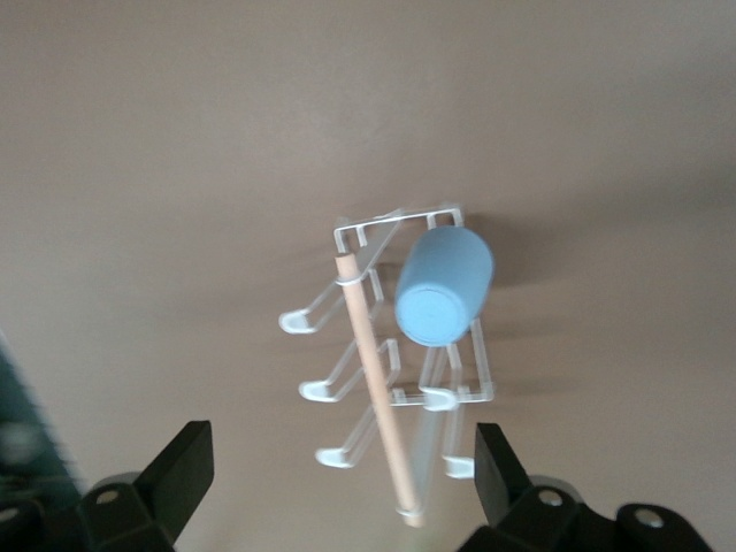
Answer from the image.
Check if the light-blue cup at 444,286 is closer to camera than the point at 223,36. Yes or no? yes
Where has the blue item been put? On the white wire rack.
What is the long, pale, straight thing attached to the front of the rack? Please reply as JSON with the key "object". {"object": "wooden rod"}
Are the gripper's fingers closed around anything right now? No, they're open and empty.
